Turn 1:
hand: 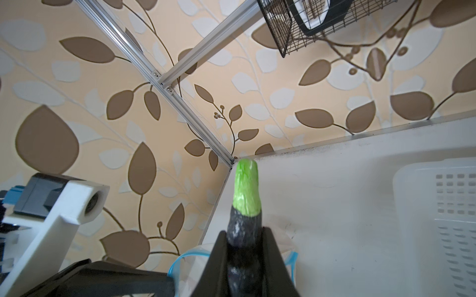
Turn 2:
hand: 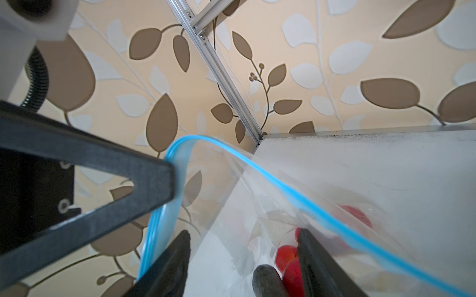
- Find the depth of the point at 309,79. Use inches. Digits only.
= 18
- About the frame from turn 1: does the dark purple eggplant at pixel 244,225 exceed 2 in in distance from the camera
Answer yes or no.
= yes
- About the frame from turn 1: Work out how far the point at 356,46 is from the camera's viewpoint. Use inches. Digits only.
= 14
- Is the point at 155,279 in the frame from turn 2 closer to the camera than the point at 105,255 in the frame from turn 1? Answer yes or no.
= yes
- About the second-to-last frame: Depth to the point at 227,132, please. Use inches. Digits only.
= 28
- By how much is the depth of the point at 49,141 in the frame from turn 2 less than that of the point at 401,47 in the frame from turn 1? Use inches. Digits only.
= 11
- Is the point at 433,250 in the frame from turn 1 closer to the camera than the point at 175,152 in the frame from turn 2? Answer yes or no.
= no
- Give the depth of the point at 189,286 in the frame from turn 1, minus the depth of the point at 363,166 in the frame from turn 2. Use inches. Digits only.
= -6
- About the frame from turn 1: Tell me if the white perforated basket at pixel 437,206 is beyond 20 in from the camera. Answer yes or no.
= no
